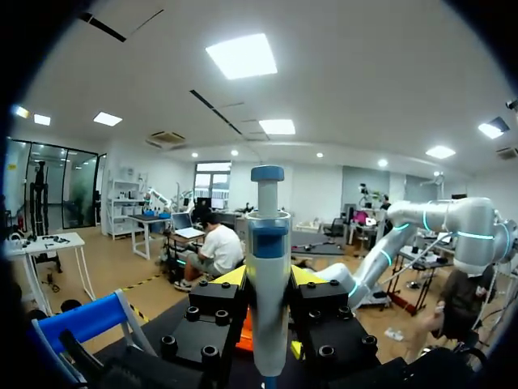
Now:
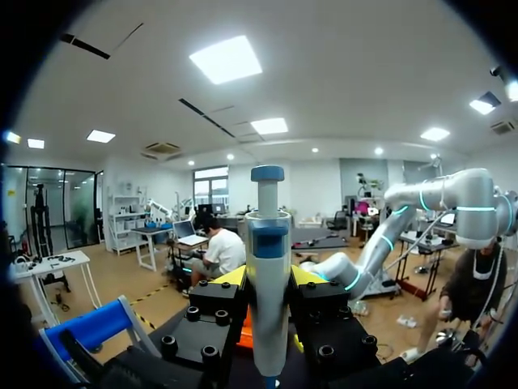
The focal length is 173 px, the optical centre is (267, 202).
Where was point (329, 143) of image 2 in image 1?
[334, 149]
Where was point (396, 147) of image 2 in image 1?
[400, 160]
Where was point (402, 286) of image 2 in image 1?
[393, 299]
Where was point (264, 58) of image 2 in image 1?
[279, 58]
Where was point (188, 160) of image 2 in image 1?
[193, 151]
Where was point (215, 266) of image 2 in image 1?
[210, 261]
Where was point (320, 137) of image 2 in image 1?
[325, 143]
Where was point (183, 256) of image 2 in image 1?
[178, 248]
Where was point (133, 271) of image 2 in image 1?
[127, 258]
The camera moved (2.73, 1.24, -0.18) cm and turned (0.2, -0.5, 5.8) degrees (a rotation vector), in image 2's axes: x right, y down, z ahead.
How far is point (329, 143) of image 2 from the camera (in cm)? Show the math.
In image 1: (334, 149)
Lens distortion: too large to triangulate
Depth by eye ≈ 369.3 cm
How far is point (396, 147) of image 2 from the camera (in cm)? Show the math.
In image 1: (400, 160)
Lens distortion: too large to triangulate
Depth by eye ≈ 337.3 cm
